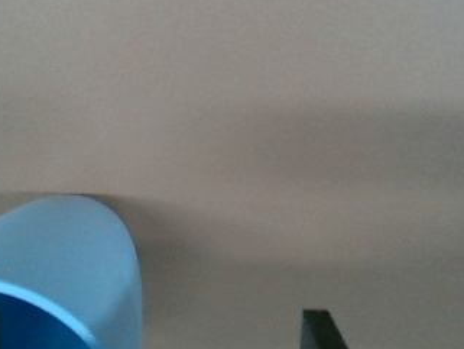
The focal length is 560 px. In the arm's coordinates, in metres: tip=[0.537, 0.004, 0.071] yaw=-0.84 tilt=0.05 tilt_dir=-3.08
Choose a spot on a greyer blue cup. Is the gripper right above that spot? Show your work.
Greyer blue cup: at (54, 261)
Spot straight below the gripper: (170, 235)
Error right in the picture ≈ -0.029 m
Error up in the picture ≈ 0.020 m, after correcting for the viewing angle (in raw pixels, the point is below the landing spot)
Picture right, in the arm's axes = (cos(yaw), sin(yaw)) = (cos(-0.84), sin(-0.84)) = (0.667, -0.745)
Picture up, in the arm's axes = (-sin(yaw), cos(yaw)) = (0.745, 0.667)
Move = error right × picture right + error up × picture up = -0.029 × (0.667, -0.745) + 0.020 × (0.745, 0.667) = (-0.004, 0.035) m
Goal = tip + move = (0.537, 0.004) + (-0.004, 0.035) = (0.533, 0.039) m
Length of the move = √((-0.004)² + 0.035²) = 0.035 m
Lined up (within 0.02 m)? 0.035 ≥ 0.02, so no
